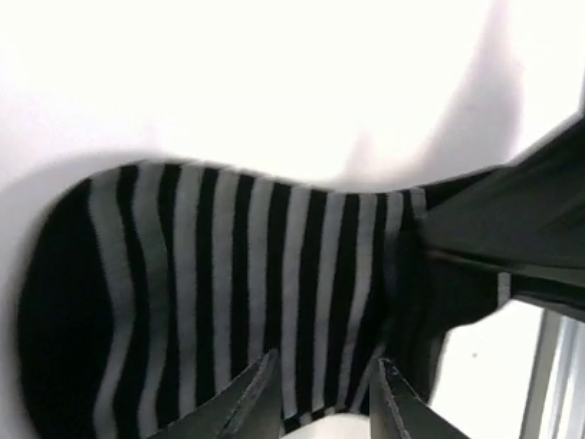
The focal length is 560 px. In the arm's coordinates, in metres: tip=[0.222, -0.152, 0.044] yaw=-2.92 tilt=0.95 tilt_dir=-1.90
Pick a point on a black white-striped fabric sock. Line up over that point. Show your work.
Black white-striped fabric sock: at (174, 269)
Spot straight below the gripper: (259, 345)
Offset right in the image ≈ -0.027 m
Offset up in the image ≈ 0.025 m
Image right, in the arm's axes = (cos(yaw), sin(yaw)) = (cos(-2.92), sin(-2.92)) = (-0.976, -0.220)
Image up, in the arm's axes = (-sin(yaw), cos(yaw)) = (0.220, -0.976)
Move = offset right × image right + offset up × image up = -0.027 × (-0.976, -0.220) + 0.025 × (0.220, -0.976) = (0.032, -0.018) m
New position = tip + move = (0.222, -0.152) + (0.032, -0.018) = (0.254, -0.170) m
Length of the move = √(0.032² + (-0.018)²) = 0.037 m
Lined up before moving (within 0.02 m)? 0.037 ≥ 0.02, so no
